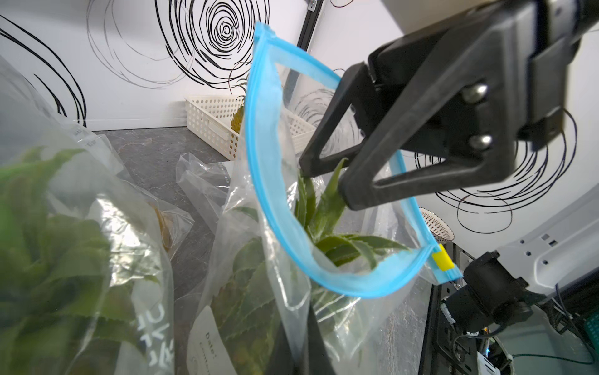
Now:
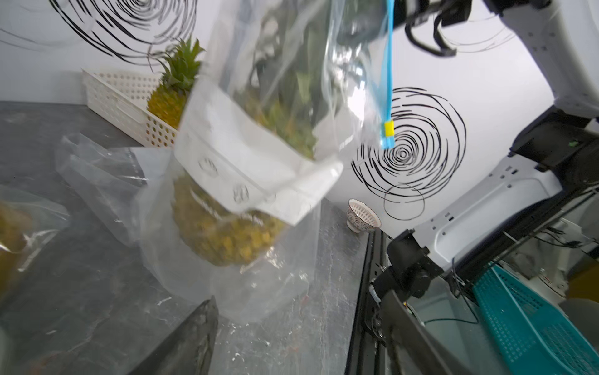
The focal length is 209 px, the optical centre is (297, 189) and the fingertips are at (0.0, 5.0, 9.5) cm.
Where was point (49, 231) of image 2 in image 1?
[183, 233]
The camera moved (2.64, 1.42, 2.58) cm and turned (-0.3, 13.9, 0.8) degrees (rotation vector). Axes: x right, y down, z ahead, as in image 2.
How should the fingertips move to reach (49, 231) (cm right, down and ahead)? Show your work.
In image 1: (183, 233)
Lens distortion: small
With the camera's turn undone = (183, 233) rotated by (0.3, -13.9, -0.8) degrees = (106, 242)
Shift in x = 106 - 49 = 57 px
Pixels from centre = 106 - 297 = -191 px
Depth = (focal length · move right - pixels from centre · move ahead) / shift = (209 · 2.64 - (-191) · 2.58) / 57 = (551.76 - (-492.78)) / 57 = 1044.54 / 57 = 18.3 cm
Right of the camera ≈ -21.8 cm
Down from the camera ≈ 3.4 cm
From the fingertips = (right, down, depth) - fingertips = (-21.8, 3.4, 18.3) - (0.0, 5.0, 9.5) = (-21.8, -1.6, 8.8) cm
If I closed now, would that point be between the fingertips? no
